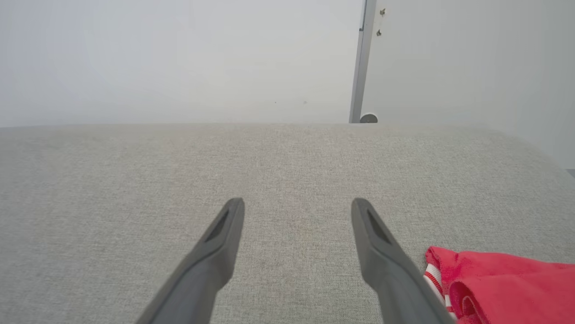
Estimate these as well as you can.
### Which of these two is further from the camera: the spot at pixel [243, 267], the spot at pixel [61, 226]?
the spot at pixel [61, 226]

### Distance of the spot at pixel [356, 183] from the lens?
Close to 289 millimeters.

### Check: the spot at pixel [38, 318] nearer than 450 millimeters to camera?
yes

### Camera-to-spot at pixel [340, 46] range?
The camera is 524 millimeters from the spot at pixel [340, 46].

